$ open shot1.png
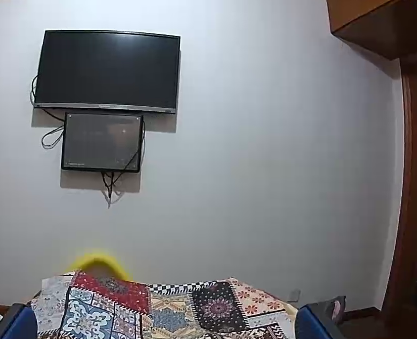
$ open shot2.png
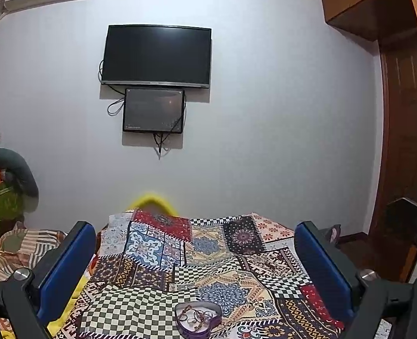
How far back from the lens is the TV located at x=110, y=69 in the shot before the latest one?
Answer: 1.49 m.
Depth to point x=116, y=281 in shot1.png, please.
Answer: 0.94 m.
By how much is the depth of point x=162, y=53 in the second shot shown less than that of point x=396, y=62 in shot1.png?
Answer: 0.66 m.
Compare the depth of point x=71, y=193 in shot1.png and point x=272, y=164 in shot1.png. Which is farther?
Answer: Point x=272, y=164 in shot1.png.
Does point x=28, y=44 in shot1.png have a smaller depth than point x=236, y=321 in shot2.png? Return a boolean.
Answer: False
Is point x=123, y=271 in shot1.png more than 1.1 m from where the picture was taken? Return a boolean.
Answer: True
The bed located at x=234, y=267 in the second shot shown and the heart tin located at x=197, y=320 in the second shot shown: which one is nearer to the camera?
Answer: The heart tin.
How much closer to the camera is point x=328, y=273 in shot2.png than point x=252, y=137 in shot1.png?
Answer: 1.69 m.
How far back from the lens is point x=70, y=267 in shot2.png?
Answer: 0.09 m.
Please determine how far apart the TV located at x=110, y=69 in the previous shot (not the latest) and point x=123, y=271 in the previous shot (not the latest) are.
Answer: 1.07 m.
